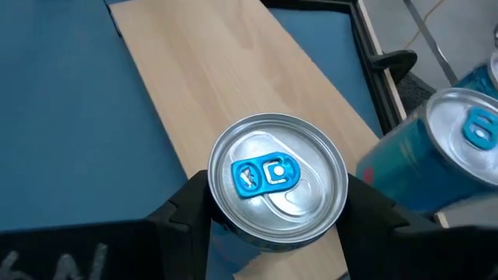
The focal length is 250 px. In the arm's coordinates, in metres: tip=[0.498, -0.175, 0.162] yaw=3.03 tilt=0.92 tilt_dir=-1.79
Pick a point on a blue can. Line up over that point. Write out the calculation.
Blue can: pixel (277, 190)
Spot straight below the gripper: (276, 183)
Offset right in the picture ≈ -0.003 m
Offset up in the picture ≈ -0.008 m
Picture right, in the arm's axes = (cos(yaw), sin(yaw)) = (cos(3.03), sin(3.03)) = (-0.994, 0.111)
Picture up, in the arm's axes = (-sin(yaw), cos(yaw)) = (-0.111, -0.994)
Move = offset right × picture right + offset up × picture up = -0.003 × (-0.994, 0.111) + (-0.008) × (-0.111, -0.994) = (0.004, 0.008) m
Target = tip + move = (0.498, -0.175) + (0.004, 0.008) = (0.502, -0.167) m
Distance to move = √(0.004² + 0.008²) = 0.009 m
Lined up before the move (within 0.02 m)? 0.009 < 0.02, so yes
